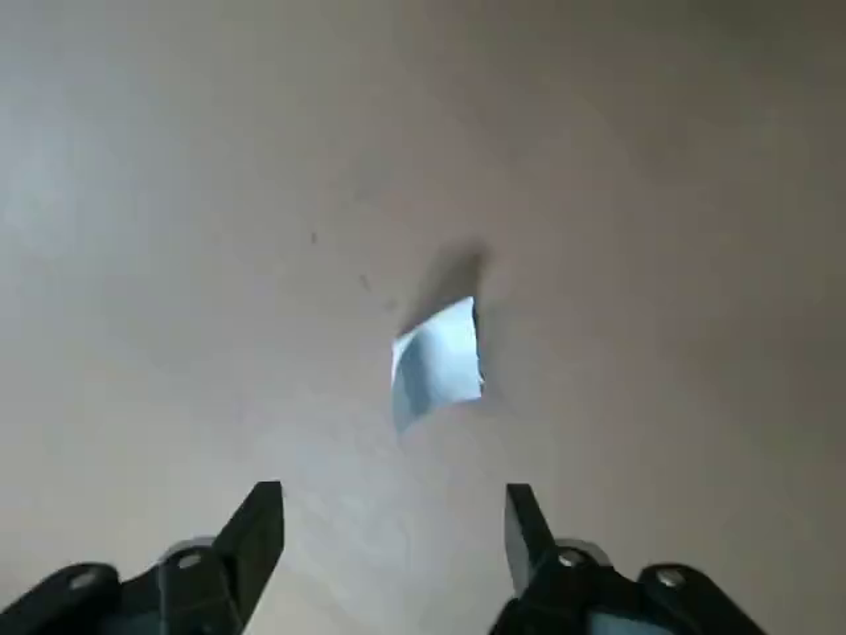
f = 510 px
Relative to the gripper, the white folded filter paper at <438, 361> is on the right.
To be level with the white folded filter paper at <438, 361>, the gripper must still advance 0.139 meters.
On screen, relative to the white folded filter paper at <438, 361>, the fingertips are lower.
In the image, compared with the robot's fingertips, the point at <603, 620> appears lower.
